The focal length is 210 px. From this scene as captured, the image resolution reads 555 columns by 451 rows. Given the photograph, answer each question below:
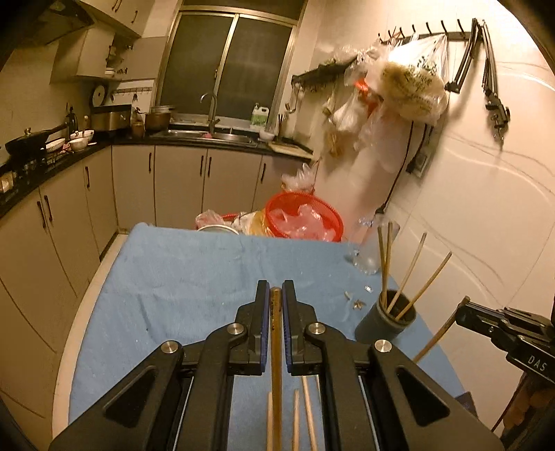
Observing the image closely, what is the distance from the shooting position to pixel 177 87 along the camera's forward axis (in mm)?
1434

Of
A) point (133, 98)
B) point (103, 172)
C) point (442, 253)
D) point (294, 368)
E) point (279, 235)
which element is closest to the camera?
point (294, 368)

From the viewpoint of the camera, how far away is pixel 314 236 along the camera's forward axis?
75.7 cm

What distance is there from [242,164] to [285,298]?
4.437 ft

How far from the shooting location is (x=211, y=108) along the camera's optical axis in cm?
160.6

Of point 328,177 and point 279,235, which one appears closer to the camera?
point 279,235

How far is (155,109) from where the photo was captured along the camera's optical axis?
1287mm

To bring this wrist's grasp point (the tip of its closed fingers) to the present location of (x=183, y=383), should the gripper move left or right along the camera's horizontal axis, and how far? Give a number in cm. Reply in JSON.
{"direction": "left", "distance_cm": 3.5}

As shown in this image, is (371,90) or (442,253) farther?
(371,90)

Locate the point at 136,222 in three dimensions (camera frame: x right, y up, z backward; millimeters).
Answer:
(-1080, 69, -1399)

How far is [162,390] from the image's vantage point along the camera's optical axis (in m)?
0.045

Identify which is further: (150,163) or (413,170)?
(150,163)

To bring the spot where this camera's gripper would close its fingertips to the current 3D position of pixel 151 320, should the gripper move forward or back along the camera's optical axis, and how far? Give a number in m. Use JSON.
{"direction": "forward", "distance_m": 0.147}

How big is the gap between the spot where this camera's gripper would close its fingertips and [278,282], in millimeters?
311

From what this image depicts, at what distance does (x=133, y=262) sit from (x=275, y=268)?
31.4 cm

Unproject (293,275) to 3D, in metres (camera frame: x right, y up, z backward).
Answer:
(0.038, -0.099, -0.465)

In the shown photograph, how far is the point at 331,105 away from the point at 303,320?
4.223 feet

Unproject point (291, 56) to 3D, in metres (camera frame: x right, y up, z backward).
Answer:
(0.138, 1.549, -1.414)

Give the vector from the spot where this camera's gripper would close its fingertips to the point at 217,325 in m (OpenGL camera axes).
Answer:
(-0.094, -0.118, -0.180)

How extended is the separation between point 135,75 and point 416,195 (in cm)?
217.0

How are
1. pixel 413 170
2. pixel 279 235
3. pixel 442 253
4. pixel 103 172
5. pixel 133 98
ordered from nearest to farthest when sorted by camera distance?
pixel 442 253
pixel 413 170
pixel 279 235
pixel 103 172
pixel 133 98

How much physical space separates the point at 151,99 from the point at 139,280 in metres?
1.803

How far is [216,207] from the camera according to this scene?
1485 millimetres

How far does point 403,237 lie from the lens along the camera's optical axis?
63.7 centimetres

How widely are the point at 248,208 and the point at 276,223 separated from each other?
79.6cm

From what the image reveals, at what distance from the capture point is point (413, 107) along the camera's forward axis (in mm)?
438

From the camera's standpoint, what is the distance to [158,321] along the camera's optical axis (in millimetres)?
281
